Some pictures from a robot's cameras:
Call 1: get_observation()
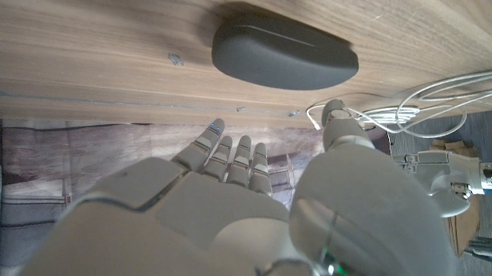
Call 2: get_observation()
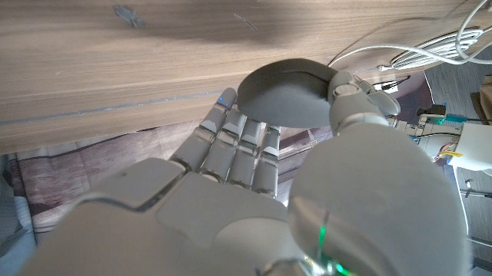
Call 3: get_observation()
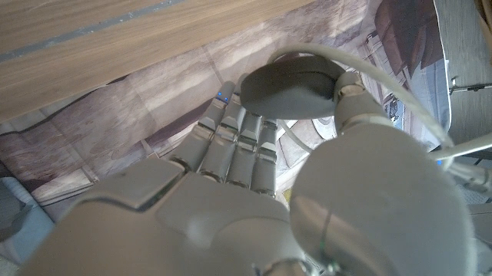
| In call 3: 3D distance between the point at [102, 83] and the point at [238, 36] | 16.6 inches. |
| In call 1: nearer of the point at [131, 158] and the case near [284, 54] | The case near [284, 54]. |
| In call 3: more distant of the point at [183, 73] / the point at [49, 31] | The point at [183, 73]. |
